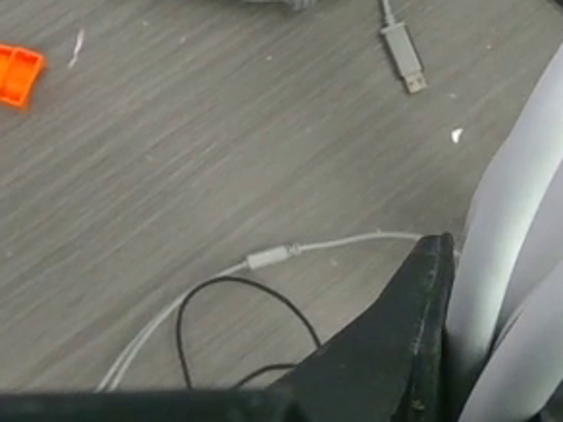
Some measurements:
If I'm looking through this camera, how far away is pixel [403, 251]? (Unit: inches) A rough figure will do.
About 21 in.
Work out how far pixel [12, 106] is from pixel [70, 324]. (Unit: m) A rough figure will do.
About 0.13 m.
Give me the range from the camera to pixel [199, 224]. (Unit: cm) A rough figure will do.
About 53 cm.
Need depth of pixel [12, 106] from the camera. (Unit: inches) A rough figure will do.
About 21 in.
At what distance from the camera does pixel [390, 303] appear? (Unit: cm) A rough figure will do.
About 11 cm.
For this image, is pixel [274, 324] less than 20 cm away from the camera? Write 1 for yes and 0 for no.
0
